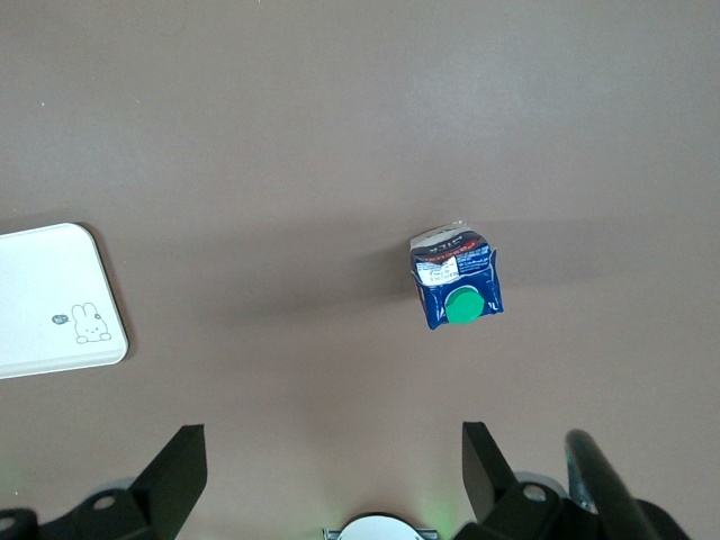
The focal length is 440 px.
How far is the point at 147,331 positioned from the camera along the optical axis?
25.80 inches

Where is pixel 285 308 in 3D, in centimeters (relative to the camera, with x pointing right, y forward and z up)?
(-11.1, 62.2, -5.3)

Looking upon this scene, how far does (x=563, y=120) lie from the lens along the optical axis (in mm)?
519

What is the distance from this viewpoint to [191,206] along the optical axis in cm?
59.6

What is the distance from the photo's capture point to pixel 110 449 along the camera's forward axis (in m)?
0.724

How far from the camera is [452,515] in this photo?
686 millimetres

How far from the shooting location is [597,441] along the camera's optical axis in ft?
2.049

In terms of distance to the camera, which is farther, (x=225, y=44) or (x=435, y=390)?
(x=435, y=390)

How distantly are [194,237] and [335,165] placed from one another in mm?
225

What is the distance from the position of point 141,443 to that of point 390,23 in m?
0.732

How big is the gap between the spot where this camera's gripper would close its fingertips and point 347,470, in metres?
0.579

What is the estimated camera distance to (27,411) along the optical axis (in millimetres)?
721

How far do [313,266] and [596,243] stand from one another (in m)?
0.371

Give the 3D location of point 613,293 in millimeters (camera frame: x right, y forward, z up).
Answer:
(329, 567, -28)

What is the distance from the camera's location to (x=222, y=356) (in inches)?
25.70

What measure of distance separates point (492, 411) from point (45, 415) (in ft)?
2.375

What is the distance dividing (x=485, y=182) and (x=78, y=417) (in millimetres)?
738

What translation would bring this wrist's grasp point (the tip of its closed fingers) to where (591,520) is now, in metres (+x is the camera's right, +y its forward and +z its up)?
(0.064, -0.064, 0.002)

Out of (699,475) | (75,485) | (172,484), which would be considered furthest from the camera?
(75,485)

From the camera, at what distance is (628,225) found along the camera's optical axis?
0.543m

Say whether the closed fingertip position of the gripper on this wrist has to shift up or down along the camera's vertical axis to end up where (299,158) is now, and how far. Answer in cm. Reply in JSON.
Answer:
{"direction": "up", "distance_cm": 20.7}

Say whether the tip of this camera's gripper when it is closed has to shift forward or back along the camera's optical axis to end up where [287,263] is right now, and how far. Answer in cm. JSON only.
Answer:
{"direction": "forward", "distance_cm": 44.0}

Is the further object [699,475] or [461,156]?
[699,475]

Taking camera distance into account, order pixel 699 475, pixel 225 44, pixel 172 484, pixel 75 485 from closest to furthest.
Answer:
pixel 172 484
pixel 225 44
pixel 699 475
pixel 75 485

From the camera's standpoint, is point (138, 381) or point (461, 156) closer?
point (461, 156)

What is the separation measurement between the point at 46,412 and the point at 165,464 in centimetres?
78.0

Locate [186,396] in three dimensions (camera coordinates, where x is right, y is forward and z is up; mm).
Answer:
(-277, 680, -196)
